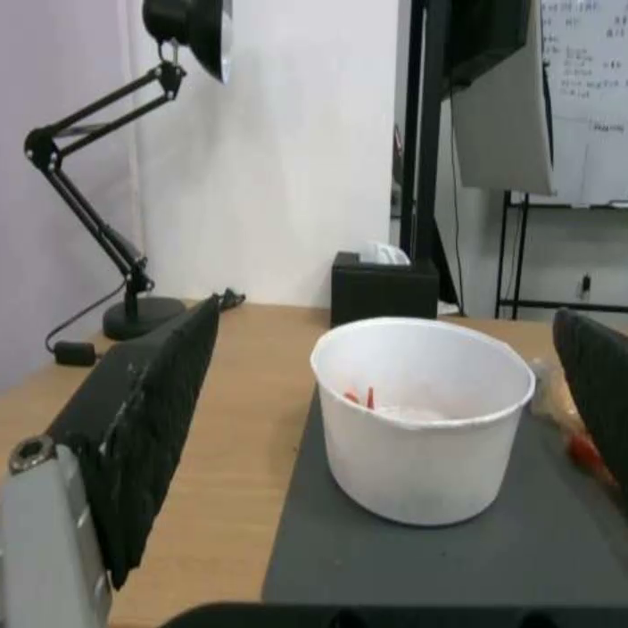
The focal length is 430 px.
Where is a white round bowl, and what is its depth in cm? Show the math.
Position in the image: (424, 458)
Endpoints: (319, 385), (511, 452)
Span in the image = √((511 − 319)² + (452 − 385)²) = 203 px
Real span ≈ 19.0 cm
Distance from the camera = focal length × real span ÷ span in the image = 430 × 19.0 ÷ 203 = 40.2 cm
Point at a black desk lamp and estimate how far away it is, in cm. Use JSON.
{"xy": [198, 25], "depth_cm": 69.5}
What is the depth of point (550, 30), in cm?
250.5
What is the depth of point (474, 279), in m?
2.927
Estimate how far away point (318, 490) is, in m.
0.451
